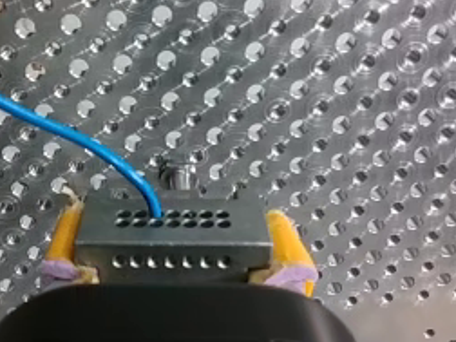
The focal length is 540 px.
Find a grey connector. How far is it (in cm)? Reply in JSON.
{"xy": [216, 256], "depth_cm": 13.8}
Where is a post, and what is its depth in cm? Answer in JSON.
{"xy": [171, 178], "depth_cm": 26.7}
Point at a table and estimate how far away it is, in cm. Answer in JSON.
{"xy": [368, 49], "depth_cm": 24.3}
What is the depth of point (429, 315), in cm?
31.2
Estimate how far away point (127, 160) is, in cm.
26.9
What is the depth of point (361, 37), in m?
0.241
